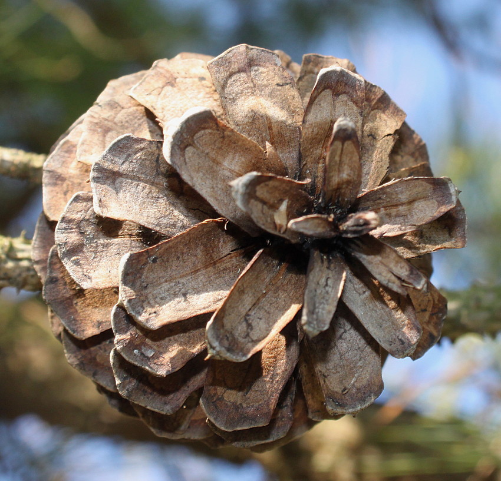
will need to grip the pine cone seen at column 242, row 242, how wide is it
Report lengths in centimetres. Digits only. 5.5
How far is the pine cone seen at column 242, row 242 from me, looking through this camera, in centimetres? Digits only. 9.8
